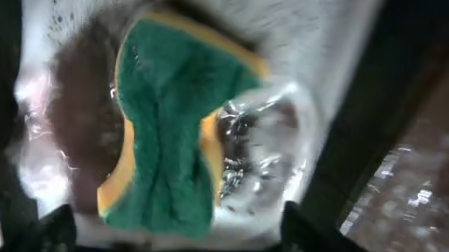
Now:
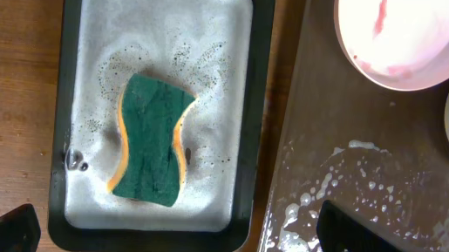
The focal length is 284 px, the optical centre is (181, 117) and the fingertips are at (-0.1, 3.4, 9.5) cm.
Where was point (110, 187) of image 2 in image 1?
[104, 207]
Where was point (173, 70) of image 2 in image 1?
[227, 0]
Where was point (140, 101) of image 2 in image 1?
[153, 76]
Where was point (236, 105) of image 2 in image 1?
[334, 77]
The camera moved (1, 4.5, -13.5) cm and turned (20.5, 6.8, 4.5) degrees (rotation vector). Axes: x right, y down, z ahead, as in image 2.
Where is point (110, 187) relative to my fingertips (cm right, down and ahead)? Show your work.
Same point in image 1: (104, 207)
Lens distortion: small
With the camera's turn undone = (104, 207) rotated by (-20.5, -6.8, -4.5) degrees = (58, 357)
Parallax in y = 357 - 187 = 170 px
Pixels from centre = 357 - 117 = 240 px
Depth = (focal length × move down - pixels from centre × move ahead) / parallax = (284 × 4.5 - 240 × (-13.5)) / 170 = (1278 - (-3240)) / 170 = 4518 / 170 = 26.6 cm
Right of the camera = (x - centre x) × depth / focal length = (110 - 181) × 26.6 / 284 = -6.7 cm
Down from the camera = (y - centre y) × depth / focal length = (187 - 117) × 26.6 / 284 = 6.6 cm
From the fingertips = (right, down, depth) - fingertips = (-6.7, 6.6, 26.6) - (-0.1, 3.4, 9.5) = (-6.6, 3.2, 17.1) cm
Would the fingertips close on that exact spot? no
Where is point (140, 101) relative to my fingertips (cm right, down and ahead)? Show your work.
Same point in image 1: (153, 76)
Lens distortion: small
With the camera's turn undone = (153, 76) rotated by (-20.5, -6.8, -4.5) degrees = (118, 183)
Parallax in y = 183 - 101 = 82 px
Pixels from centre = 183 - 117 = 66 px
Depth = (focal length × move down - pixels from centre × move ahead) / parallax = (284 × 4.5 - 66 × (-13.5)) / 82 = (1278 - (-891)) / 82 = 2169 / 82 = 26.5 cm
Right of the camera = (x - centre x) × depth / focal length = (140 - 181) × 26.5 / 284 = -3.8 cm
Down from the camera = (y - centre y) × depth / focal length = (101 - 117) × 26.5 / 284 = -1.5 cm
From the fingertips = (right, down, depth) - fingertips = (-3.8, -1.5, 26.5) - (-0.1, 3.4, 9.5) = (-3.7, -4.9, 17.0) cm
Would the fingertips close on that exact spot? no
